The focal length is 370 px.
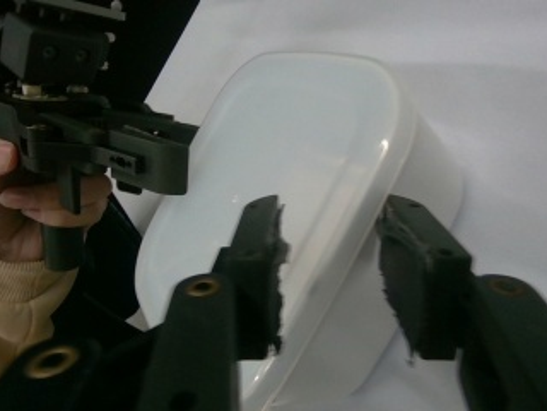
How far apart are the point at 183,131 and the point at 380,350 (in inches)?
5.82

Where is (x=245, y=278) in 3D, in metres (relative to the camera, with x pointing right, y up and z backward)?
(-0.005, -0.014, -0.072)

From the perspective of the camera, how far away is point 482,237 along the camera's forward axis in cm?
13.5

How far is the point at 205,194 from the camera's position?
16.0cm

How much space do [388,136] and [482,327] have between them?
0.058m

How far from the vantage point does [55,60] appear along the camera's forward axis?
0.727ft

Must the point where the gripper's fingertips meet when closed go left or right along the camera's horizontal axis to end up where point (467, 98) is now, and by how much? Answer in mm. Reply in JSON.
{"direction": "right", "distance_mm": 69}

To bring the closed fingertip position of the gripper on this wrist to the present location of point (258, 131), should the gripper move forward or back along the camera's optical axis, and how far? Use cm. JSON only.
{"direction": "forward", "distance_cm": 3.6}

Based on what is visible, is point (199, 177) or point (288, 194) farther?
point (199, 177)

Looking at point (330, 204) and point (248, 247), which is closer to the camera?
point (248, 247)

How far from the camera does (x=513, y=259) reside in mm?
125

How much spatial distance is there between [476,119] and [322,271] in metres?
0.103

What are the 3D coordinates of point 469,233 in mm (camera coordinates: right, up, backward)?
(76, -11, -138)

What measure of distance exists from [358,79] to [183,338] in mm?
93

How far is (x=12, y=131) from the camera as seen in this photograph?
7.42 inches

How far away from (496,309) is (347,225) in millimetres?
45

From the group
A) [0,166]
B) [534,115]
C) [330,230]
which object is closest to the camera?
[330,230]

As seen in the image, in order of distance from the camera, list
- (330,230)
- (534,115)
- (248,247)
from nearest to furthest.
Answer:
(248,247), (330,230), (534,115)

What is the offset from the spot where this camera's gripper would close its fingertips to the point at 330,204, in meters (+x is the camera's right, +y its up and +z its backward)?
(0.000, 0.007, 0.004)

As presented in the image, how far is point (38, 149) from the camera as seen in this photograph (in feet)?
0.555

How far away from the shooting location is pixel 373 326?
0.134 meters

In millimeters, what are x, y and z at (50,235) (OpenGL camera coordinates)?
(-134, -18, -234)

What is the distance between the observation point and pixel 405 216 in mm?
81

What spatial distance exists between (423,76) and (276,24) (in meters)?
0.165

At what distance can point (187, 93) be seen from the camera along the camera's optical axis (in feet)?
1.254

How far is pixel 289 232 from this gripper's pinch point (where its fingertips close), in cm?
1.3

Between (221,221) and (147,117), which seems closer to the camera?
(221,221)
